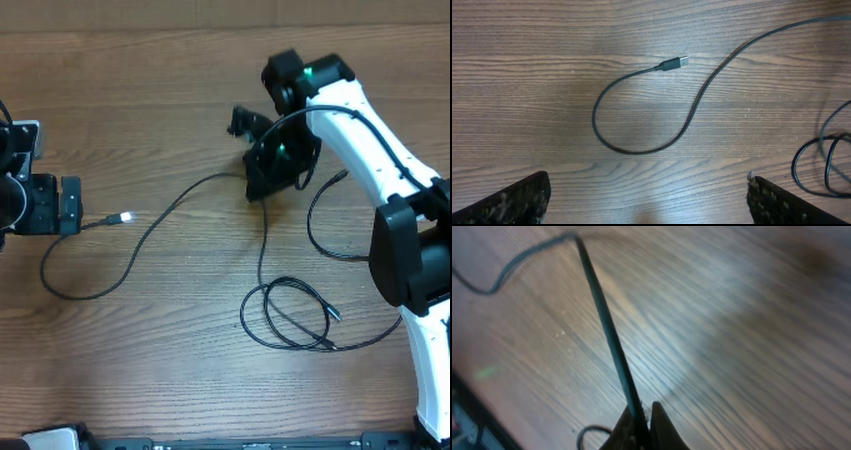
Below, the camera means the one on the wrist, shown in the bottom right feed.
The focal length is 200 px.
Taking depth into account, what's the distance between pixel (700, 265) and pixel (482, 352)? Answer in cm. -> 34.5
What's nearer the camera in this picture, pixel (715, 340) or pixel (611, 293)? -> pixel (715, 340)
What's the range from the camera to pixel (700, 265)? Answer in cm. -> 12.9
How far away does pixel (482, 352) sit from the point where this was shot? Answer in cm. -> 30.6
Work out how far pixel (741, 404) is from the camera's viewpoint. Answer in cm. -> 14.6
